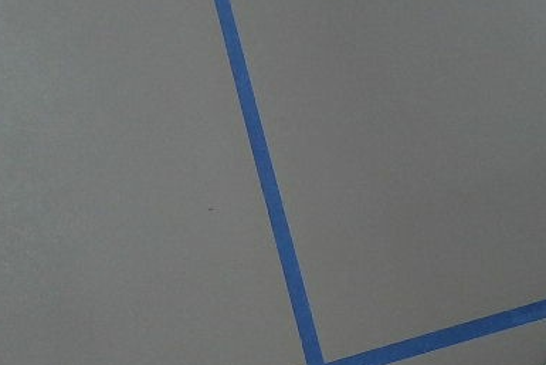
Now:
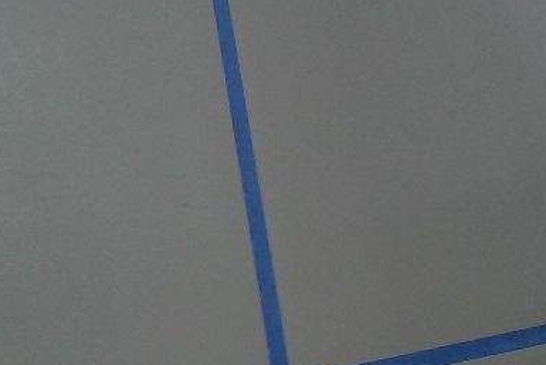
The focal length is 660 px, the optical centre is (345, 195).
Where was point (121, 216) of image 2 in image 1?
[152, 224]
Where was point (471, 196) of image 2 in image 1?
[479, 181]
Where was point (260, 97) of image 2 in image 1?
[273, 103]
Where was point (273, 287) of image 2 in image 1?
[300, 280]
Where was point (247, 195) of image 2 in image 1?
[269, 196]
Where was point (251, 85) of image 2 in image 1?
[264, 92]
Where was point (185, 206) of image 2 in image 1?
[211, 211]
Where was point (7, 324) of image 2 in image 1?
[55, 333]
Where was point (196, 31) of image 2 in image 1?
[208, 45]
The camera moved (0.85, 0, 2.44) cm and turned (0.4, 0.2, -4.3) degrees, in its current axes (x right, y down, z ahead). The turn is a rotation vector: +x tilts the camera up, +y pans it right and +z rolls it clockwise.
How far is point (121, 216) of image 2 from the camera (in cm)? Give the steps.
Match in image 1: (152, 224)
Lens distortion: small
Corrected for the turn = (152, 224) rotated by (-0.4, -0.2, 4.3) degrees = (148, 214)
Parallax in x = 148 − 121 = 27 px
Pixels from centre = 148 − 345 = -197 px
Depth = (focal length × move right − pixels from centre × move ahead) ÷ parallax = (660 × 0.85 − (-197) × 2.44) ÷ 27 = (561 − (-480.68)) ÷ 27 = 1041.68 ÷ 27 = 38.6 cm
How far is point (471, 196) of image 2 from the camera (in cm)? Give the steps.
Match in image 1: (479, 181)
Lens distortion: small
Corrected for the turn = (479, 181) rotated by (-0.4, -0.2, 4.3) degrees = (477, 196)
Parallax in x = 477 − 471 = 6 px, too small to triangulate
Depth ≈ 37.5 cm
